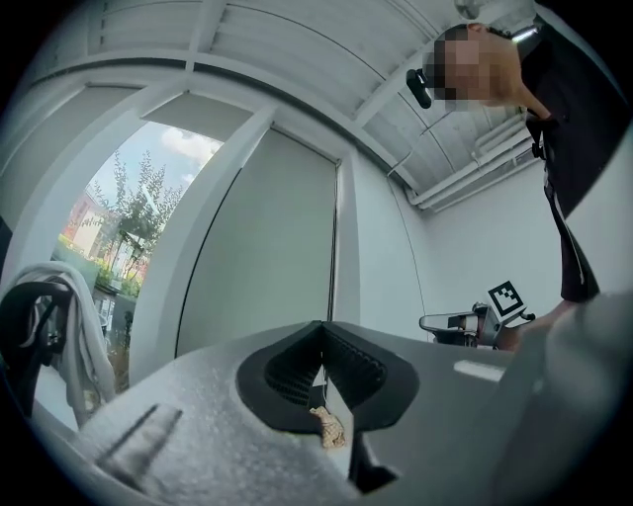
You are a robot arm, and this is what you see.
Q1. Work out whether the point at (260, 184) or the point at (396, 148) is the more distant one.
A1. The point at (396, 148)

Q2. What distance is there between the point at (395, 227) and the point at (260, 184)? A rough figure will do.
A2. 108cm

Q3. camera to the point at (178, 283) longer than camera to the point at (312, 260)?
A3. No

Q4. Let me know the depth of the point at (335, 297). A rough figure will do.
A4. 87cm

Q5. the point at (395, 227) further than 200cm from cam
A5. No

